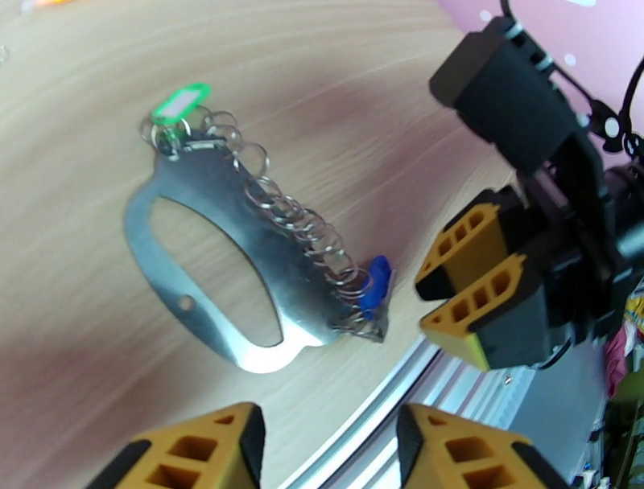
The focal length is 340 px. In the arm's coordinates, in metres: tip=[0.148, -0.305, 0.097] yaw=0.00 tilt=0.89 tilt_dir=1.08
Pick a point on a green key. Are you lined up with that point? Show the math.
Green key: at (182, 102)
Going straight down, the gripper lands at: (247, 384)
Error right in the picture ≈ -0.057 m
Error up in the picture ≈ 0.150 m
Picture right, in the arm's axes = (cos(yaw), sin(yaw)) = (cos(0.00), sin(0.00)) = (1.000, 0.000)
Picture up, in the arm's axes = (-sin(yaw), cos(yaw)) = (0.000, 1.000)
Move = error right × picture right + error up × picture up = -0.057 × (1.000, 0.000) + 0.150 × (0.000, 1.000) = (-0.057, 0.150) m
Target = tip + move = (0.148, -0.305) + (-0.057, 0.150) = (0.091, -0.155) m
Length of the move = √((-0.057)² + 0.150²) = 0.160 m
Lined up (within 0.02 m)? 0.160 ≥ 0.02, so no
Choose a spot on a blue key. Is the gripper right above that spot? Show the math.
Blue key: at (376, 281)
Going straight down, the gripper lands at: (247, 384)
Error right in the picture ≈ 0.079 m
Error up in the picture ≈ 0.062 m
Picture right, in the arm's axes = (cos(yaw), sin(yaw)) = (cos(0.00), sin(0.00)) = (1.000, 0.000)
Picture up, in the arm's axes = (-sin(yaw), cos(yaw)) = (0.000, 1.000)
Move = error right × picture right + error up × picture up = 0.079 × (1.000, 0.000) + 0.062 × (0.000, 1.000) = (0.079, 0.062) m
Target = tip + move = (0.148, -0.305) + (0.079, 0.062) = (0.227, -0.243) m
Length of the move = √(0.079² + 0.062²) = 0.100 m
Lined up (within 0.02 m)? 0.100 ≥ 0.02, so no
